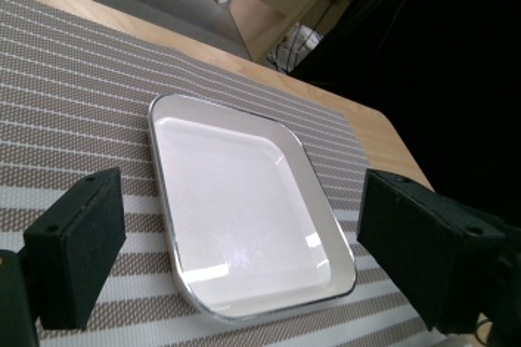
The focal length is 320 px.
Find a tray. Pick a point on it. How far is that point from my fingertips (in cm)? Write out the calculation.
Where the fingertips would meet: at (241, 191), depth: about 11.4 cm
Tray: at (241, 214), depth: about 22.7 cm
Ahead = object depth - fingertip depth = 22.7 - 11.4 = 11.3 cm
Right of the fingertips: about 1.0 cm
Down from the fingertips: about 2.4 cm
Total distance = sqrt(ahead^2 + right^2 + down^2) = sqrt(11.3^2 + 1.0^2 + 2.4^2) = 11.6 cm
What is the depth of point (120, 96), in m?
0.22
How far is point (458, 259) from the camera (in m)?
0.07
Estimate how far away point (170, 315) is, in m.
0.16
